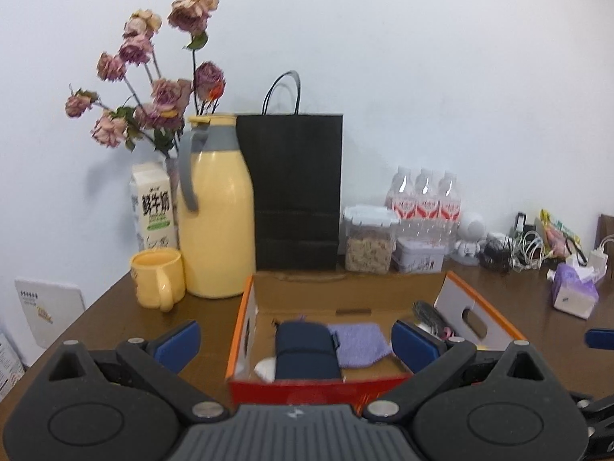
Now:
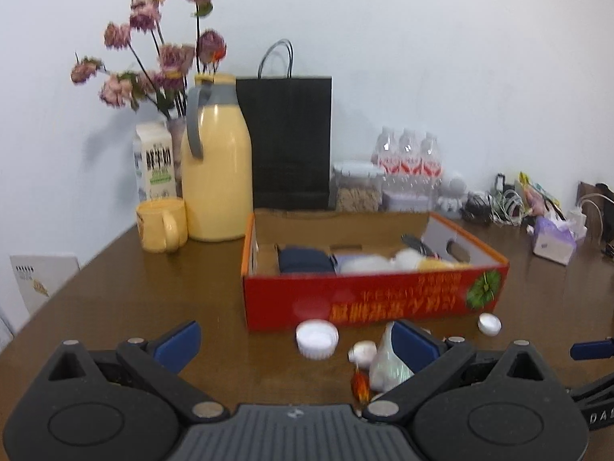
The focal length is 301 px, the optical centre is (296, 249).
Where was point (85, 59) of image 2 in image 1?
[79, 91]
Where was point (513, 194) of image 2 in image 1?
[533, 236]
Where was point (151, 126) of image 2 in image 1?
[148, 166]
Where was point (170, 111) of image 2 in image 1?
[169, 150]
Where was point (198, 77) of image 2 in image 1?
[192, 119]
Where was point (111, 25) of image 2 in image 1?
[104, 55]
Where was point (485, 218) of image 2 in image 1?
[504, 264]
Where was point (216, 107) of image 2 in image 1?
[214, 152]
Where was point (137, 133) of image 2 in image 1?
[133, 174]
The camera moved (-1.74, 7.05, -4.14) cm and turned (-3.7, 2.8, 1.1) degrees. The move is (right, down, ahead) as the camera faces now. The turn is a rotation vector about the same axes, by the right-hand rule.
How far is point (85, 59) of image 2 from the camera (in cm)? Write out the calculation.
In image 1: (79, 91)
Lens distortion: too large to triangulate
Depth by eye ~ 44.6 cm
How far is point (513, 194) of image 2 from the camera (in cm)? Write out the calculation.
In image 1: (533, 236)
Lens distortion: too large to triangulate
Depth by eye ~ 71.8 cm
